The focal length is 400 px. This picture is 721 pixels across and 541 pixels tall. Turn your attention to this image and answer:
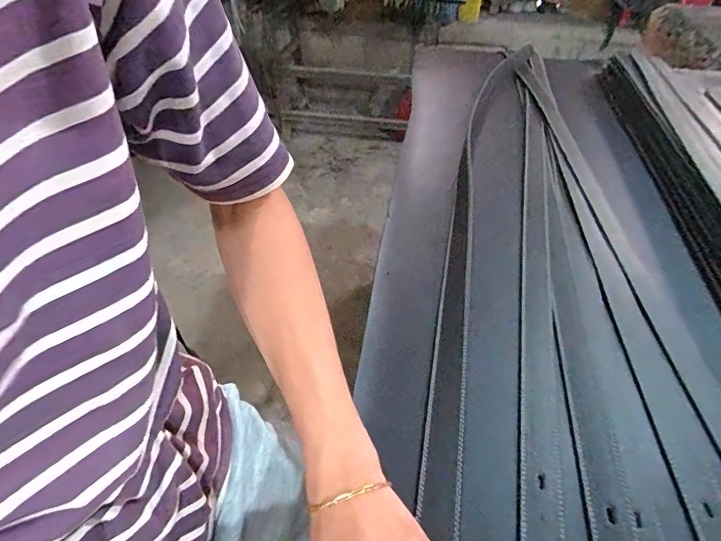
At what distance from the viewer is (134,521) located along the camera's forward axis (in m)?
0.29

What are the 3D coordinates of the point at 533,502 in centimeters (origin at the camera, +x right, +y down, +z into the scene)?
(13.3, 17.8, 29.3)

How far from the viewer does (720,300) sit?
456 mm

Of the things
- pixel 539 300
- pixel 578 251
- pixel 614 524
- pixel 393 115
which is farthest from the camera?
pixel 393 115

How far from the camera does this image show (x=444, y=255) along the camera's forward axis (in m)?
0.51

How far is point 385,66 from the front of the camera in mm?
2510

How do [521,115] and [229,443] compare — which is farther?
[521,115]

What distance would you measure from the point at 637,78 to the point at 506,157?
40.5 centimetres

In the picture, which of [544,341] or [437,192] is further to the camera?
[437,192]

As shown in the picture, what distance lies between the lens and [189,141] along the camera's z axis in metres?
0.26

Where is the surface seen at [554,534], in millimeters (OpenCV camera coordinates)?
(141, 193, 277)

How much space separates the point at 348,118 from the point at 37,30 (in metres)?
2.59

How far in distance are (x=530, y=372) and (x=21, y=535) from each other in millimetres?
398

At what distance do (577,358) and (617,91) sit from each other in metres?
0.82

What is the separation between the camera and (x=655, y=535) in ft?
0.90

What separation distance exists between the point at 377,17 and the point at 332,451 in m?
2.55

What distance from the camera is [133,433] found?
0.28 meters

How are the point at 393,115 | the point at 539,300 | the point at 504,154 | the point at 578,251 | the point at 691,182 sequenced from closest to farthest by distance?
the point at 539,300
the point at 578,251
the point at 691,182
the point at 504,154
the point at 393,115

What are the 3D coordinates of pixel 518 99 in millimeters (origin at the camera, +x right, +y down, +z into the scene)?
(353, -378, 919)

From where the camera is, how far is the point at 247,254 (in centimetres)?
31.7

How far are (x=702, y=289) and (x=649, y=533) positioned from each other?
13.16 inches

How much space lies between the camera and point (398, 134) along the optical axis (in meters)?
2.48

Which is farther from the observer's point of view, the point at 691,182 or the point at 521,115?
the point at 521,115
